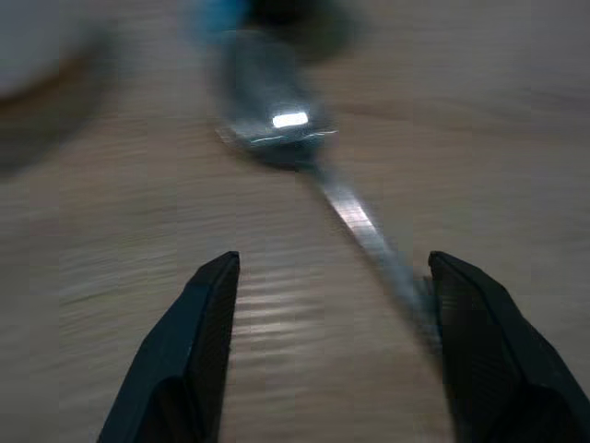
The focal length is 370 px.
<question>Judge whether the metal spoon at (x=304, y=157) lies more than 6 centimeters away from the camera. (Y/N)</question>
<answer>Y</answer>
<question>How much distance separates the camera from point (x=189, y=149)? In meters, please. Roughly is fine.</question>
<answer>0.13 meters</answer>
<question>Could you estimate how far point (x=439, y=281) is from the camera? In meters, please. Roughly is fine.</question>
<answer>0.09 meters</answer>
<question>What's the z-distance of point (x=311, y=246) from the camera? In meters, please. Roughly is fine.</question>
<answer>0.11 meters</answer>
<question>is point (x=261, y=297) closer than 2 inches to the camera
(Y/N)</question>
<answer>N</answer>
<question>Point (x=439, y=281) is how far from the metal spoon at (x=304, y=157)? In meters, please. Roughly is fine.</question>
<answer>0.06 meters</answer>
